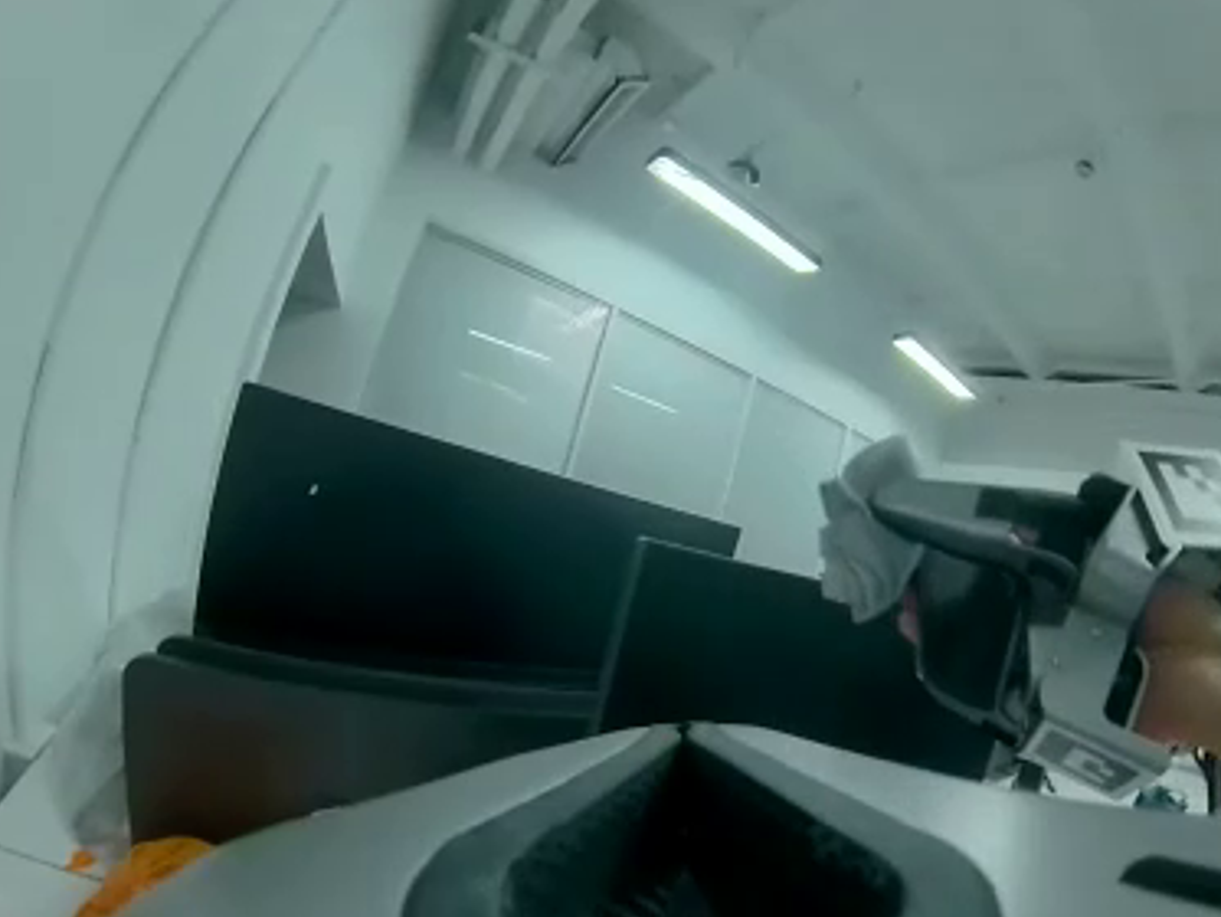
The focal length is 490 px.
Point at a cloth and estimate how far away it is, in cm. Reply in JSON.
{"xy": [865, 558], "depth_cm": 26.4}
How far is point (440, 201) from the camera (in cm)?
233.1
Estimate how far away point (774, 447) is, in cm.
378.9
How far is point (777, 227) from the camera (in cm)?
247.2
